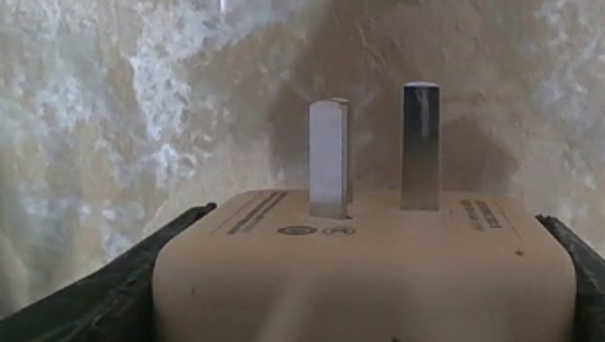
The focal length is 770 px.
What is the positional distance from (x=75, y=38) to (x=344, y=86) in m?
0.054

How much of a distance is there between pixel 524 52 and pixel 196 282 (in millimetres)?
79

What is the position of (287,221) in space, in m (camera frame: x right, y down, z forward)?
(-0.002, 0.007, 0.116)

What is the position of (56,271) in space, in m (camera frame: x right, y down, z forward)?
(-0.058, 0.024, 0.197)

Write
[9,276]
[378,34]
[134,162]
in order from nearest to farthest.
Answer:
1. [378,34]
2. [134,162]
3. [9,276]

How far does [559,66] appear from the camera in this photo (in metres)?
0.142

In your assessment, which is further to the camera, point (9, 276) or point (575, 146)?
point (9, 276)

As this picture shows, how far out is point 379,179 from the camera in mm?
165

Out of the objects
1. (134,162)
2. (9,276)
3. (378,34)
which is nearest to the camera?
(378,34)

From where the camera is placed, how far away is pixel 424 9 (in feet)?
0.461

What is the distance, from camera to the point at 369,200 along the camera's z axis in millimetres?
143

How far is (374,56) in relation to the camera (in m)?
0.148

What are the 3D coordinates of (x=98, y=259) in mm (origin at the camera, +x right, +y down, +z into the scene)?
(-47, 20, 192)

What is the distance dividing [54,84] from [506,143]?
0.094 m

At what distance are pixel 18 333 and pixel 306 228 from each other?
0.037 meters

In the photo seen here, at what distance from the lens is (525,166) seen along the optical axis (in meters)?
0.157

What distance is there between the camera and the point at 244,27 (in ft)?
0.489

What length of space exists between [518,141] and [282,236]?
6.9cm

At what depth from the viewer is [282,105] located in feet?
0.519

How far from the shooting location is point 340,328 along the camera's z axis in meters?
0.094

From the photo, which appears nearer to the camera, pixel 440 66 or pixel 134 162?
pixel 440 66

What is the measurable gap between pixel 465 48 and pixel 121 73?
0.227 ft

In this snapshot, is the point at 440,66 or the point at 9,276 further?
the point at 9,276
